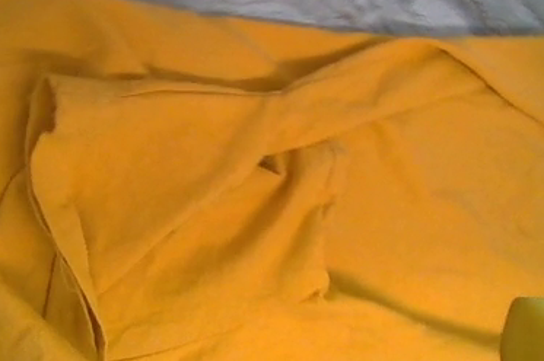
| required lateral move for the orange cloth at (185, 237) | Left. |
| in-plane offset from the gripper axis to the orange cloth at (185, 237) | Left by 12mm, down by 98mm. |
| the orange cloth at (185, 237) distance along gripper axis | 154mm. |
